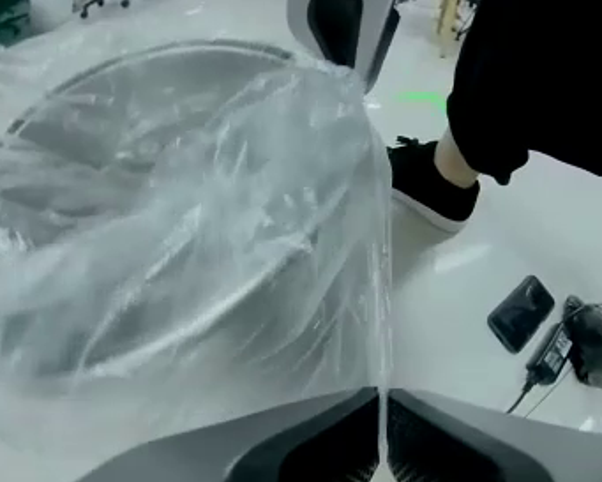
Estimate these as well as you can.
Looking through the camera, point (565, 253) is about 41.1 centimeters away.
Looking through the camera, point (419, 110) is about 68.7 centimeters away.
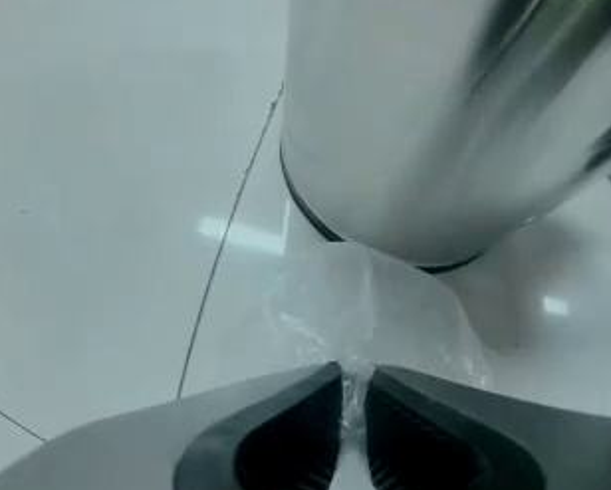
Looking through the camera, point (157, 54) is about 27.4 centimeters away.
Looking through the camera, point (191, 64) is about 27.6 centimeters away.
